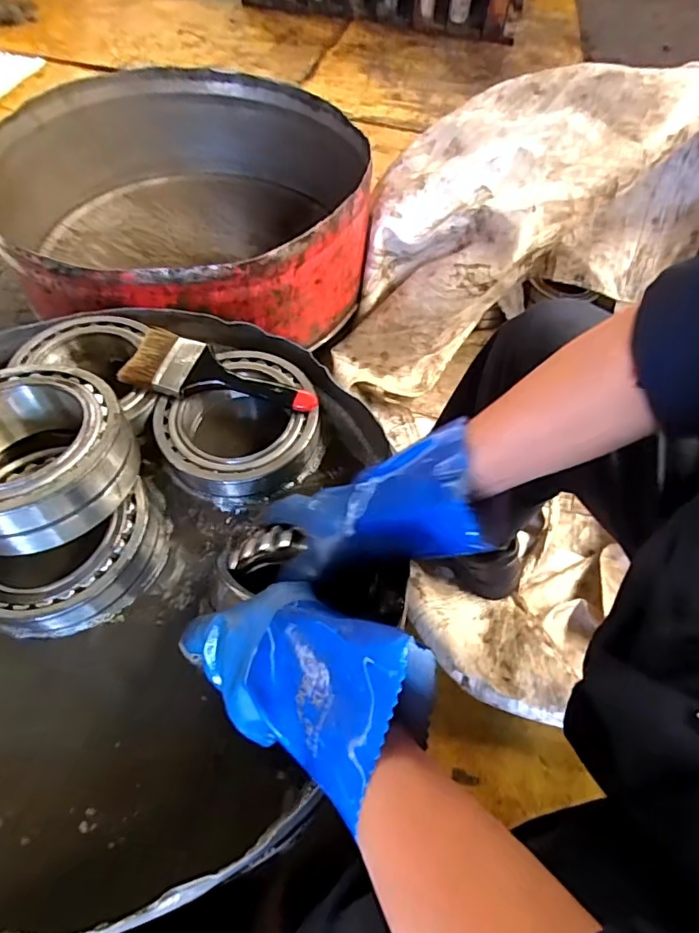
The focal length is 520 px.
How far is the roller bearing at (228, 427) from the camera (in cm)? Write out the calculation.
Edges: (151, 429), (322, 430)
Real size across the line of sight: about 18.0 cm
Apparent size = sqrt((322 - 151)^2 + (430 - 429)^2) = 171 px
Distance from the camera = focal length * real size / apparent size = 520 * 18.0 / 171 = 54.7 cm
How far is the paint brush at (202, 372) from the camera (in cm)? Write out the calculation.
Edges: (132, 354), (319, 402)
Real size across the line of sight: about 20.2 cm
Apparent size = sqrt((319 - 132)^2 + (402 - 354)^2) = 193 px
Distance from the camera = focal length * real size / apparent size = 520 * 20.2 / 193 = 54.4 cm
